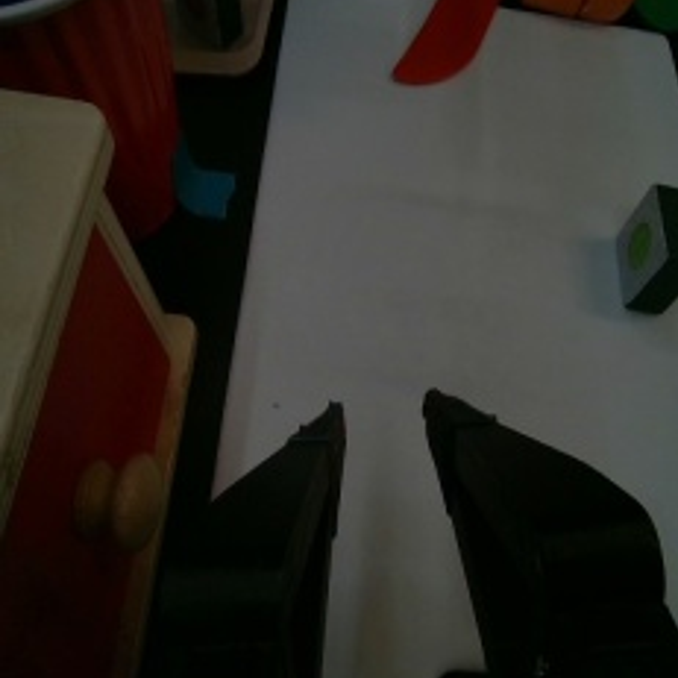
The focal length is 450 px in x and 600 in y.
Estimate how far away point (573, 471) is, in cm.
8.8
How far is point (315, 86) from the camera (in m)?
0.269
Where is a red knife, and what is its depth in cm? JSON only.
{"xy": [450, 24], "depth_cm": 29.5}
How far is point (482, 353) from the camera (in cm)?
22.2
